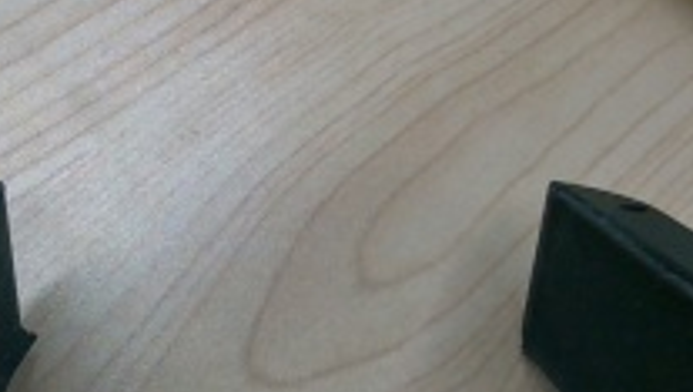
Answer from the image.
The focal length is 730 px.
Judging by eye, the point at (128,192) is 11.2 cm from the camera.
The point at (138,51) lies at roughly 12.5 cm from the camera.
Between the point at (634,252) and the point at (1,21), the more distant from the lens is the point at (1,21).
The point at (594,182) has a depth from the camera of 12.7 cm.
The point at (326,209) has a depth from the camera of 11.7 cm.
The point at (366,88) is at a depth of 12.9 cm.
